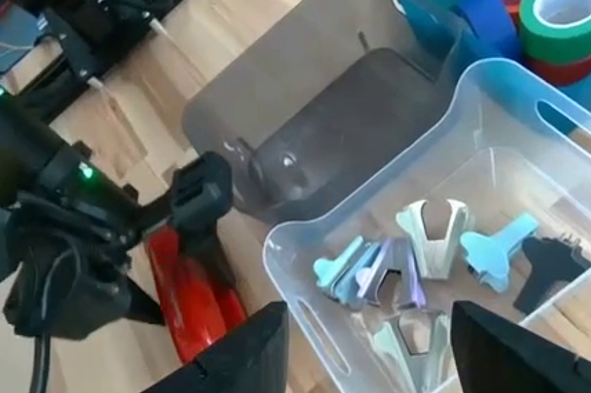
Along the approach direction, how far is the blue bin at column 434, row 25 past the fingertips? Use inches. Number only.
10.5
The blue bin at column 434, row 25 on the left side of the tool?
no
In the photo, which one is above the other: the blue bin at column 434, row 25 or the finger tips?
the blue bin at column 434, row 25
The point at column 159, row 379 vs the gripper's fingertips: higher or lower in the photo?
lower
